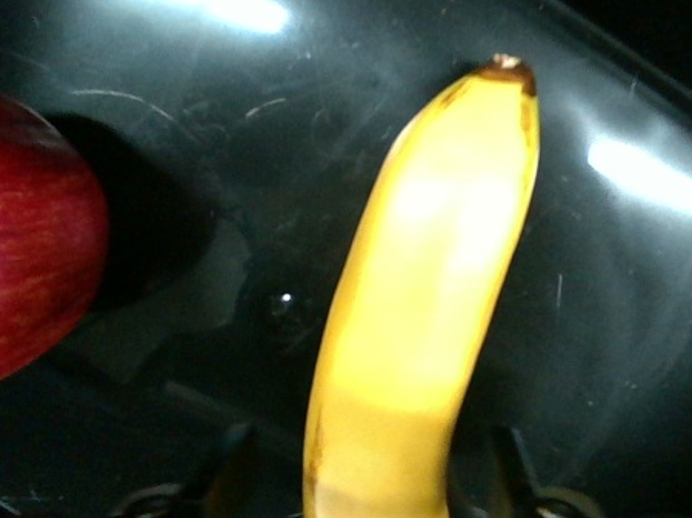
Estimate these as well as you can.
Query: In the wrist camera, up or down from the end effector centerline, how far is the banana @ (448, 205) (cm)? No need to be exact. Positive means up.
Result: 8
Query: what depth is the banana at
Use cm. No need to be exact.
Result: 12
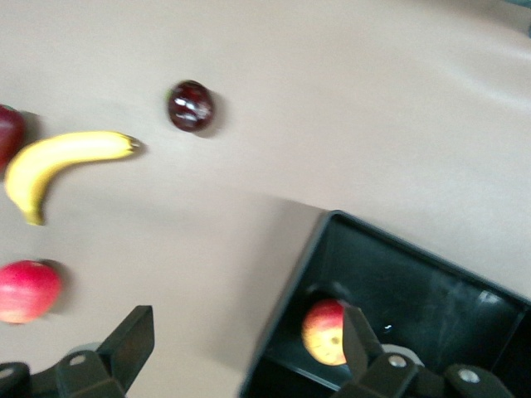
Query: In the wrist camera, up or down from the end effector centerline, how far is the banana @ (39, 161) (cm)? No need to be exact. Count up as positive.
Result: 9
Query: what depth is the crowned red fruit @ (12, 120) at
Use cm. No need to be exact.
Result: 41
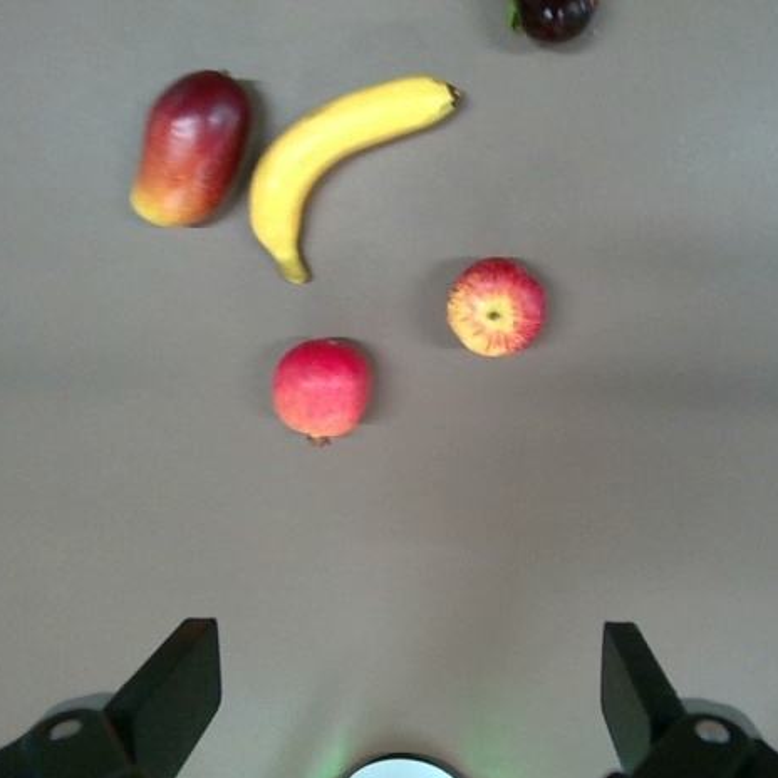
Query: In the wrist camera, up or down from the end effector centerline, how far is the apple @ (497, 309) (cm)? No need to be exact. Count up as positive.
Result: 11
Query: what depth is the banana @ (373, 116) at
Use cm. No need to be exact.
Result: 46
